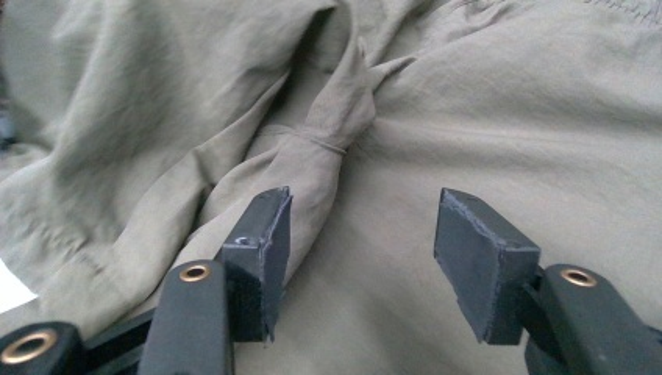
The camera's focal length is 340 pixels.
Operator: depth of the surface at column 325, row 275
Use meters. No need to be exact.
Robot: 0.15 meters.
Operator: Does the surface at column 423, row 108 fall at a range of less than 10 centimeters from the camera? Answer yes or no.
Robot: No.
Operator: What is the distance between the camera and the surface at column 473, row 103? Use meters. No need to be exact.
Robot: 0.18 meters.
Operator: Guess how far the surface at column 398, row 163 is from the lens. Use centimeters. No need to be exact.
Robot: 18 centimeters.
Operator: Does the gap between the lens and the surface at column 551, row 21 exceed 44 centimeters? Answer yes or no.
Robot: No.
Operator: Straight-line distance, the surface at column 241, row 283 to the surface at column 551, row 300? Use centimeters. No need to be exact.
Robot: 6 centimeters.
